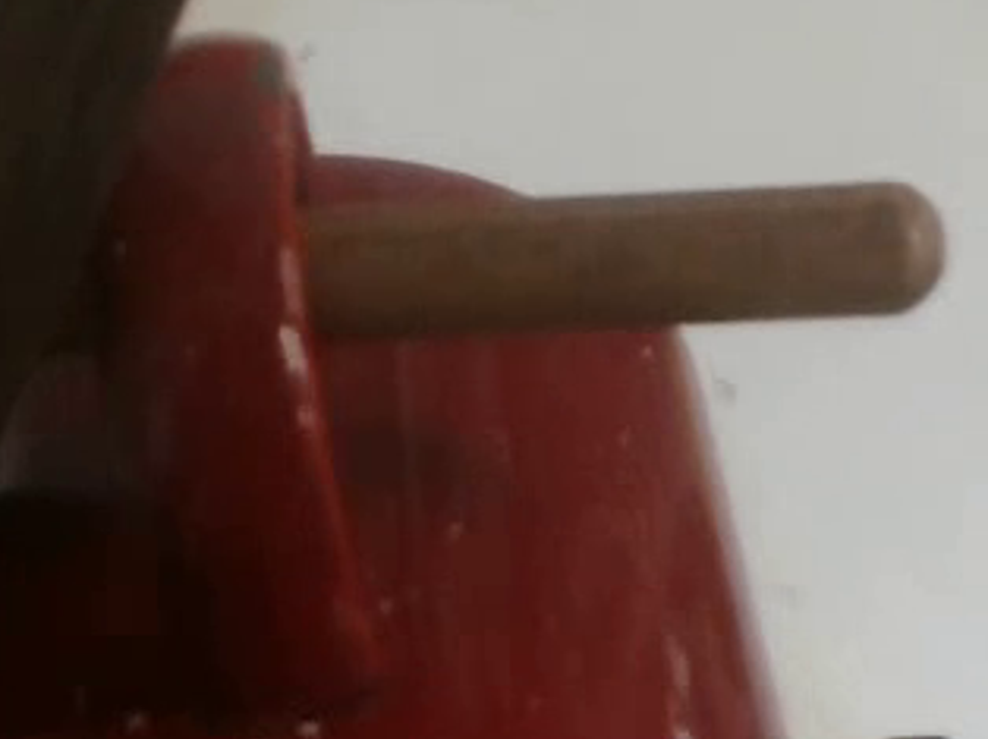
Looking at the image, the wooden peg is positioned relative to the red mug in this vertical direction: up.
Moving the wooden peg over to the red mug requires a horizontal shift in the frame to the left.
